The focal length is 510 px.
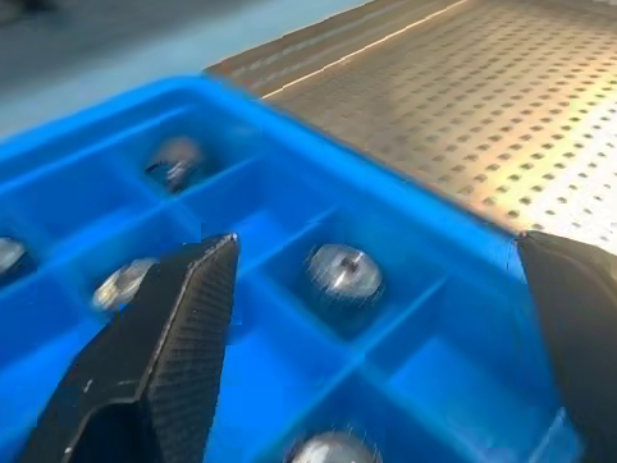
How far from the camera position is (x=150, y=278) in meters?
0.081

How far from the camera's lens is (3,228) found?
0.235 meters

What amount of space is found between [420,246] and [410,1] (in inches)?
13.65

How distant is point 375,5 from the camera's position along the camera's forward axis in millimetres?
431

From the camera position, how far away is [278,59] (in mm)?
376

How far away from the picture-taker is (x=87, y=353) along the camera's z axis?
0.069m

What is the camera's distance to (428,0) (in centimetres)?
47.8

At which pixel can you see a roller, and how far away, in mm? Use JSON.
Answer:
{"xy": [344, 273], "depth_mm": 206}

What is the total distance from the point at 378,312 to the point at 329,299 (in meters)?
0.025

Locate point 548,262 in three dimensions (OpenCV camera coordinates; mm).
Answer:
(44, 6, 90)

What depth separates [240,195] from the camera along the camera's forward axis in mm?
255

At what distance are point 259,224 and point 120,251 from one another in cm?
7.0

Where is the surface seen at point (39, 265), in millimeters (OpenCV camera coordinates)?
(-120, 15, 227)

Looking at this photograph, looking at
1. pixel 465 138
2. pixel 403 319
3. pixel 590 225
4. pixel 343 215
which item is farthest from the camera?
pixel 465 138

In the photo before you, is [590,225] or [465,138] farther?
[465,138]

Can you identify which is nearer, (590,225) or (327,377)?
(327,377)

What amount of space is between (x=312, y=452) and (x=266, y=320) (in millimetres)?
60

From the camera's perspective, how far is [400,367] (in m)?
0.201
